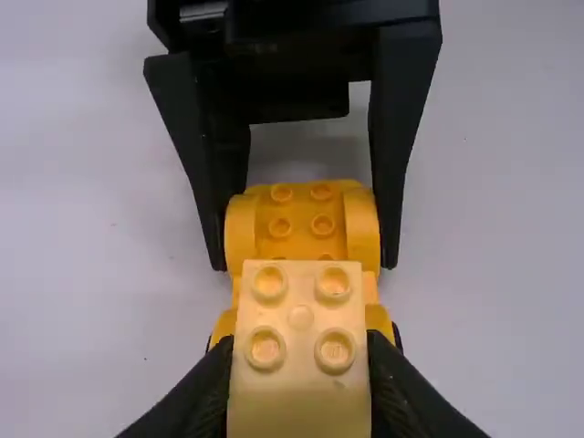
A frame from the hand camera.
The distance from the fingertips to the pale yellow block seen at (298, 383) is 0.013 metres.
